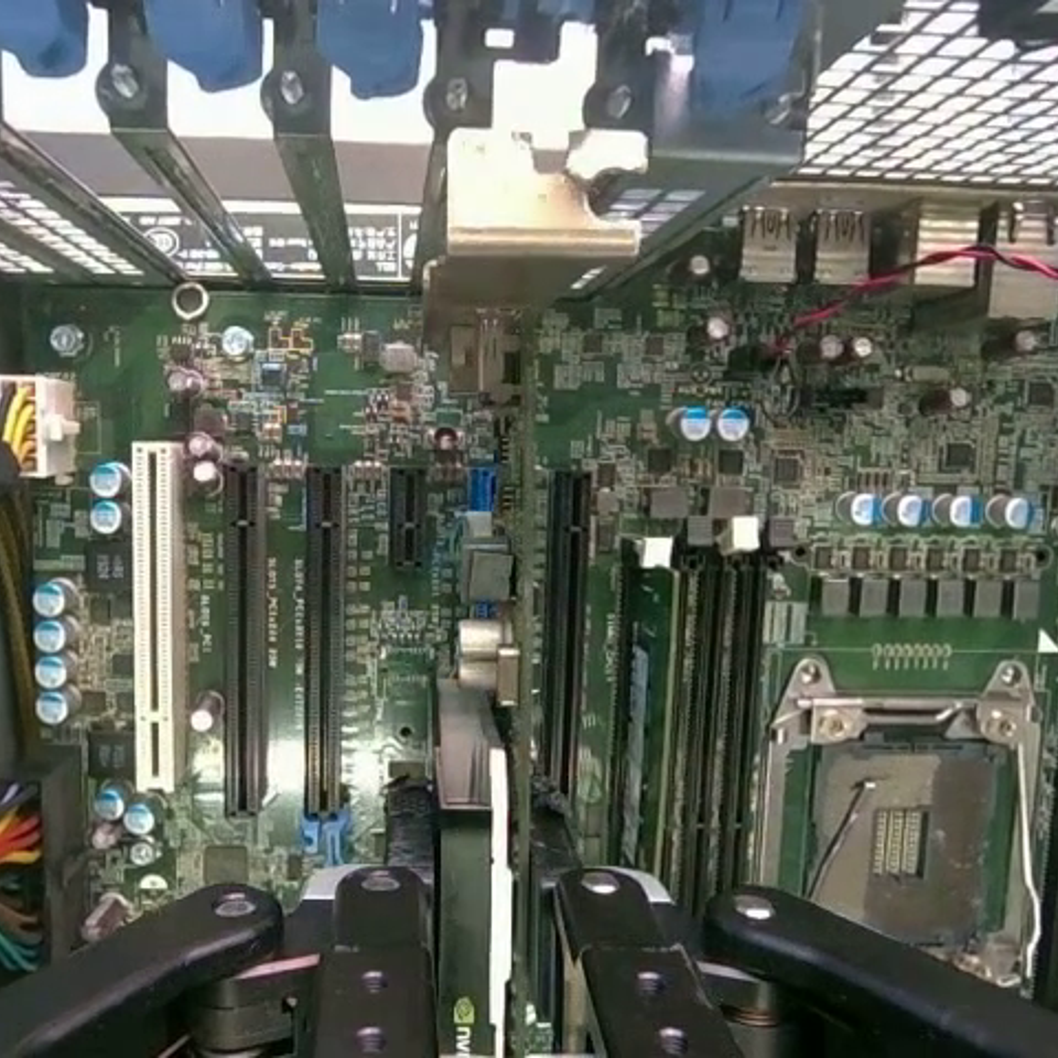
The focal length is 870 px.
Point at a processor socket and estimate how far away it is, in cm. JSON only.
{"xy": [898, 827], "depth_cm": 23.5}
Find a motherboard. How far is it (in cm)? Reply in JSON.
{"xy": [382, 397], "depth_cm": 21.8}
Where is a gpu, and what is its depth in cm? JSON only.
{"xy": [468, 805], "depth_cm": 12.9}
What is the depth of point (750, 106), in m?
0.108
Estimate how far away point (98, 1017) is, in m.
0.079
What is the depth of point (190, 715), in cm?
22.3
